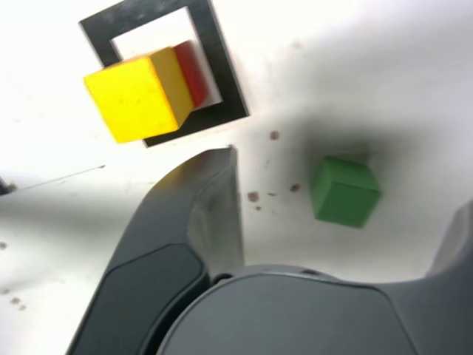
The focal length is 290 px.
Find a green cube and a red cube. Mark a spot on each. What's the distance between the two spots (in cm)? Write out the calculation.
Green cube: at (343, 191), depth ≈ 21.9 cm
Red cube: at (193, 72), depth ≈ 20.1 cm
Gap in the image plane ≈ 13.9 cm
Depth gap = 21.9 - 20.1 = 1.8 cm
Straight-line distance = √(gap in the image plane² + depth gap²) = √(13.9² + 1.8²) = 14.0 cm
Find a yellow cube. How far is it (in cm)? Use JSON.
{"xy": [138, 95], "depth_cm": 15.0}
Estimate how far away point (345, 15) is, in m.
0.192
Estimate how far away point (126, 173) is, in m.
0.277
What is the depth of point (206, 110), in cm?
23.6
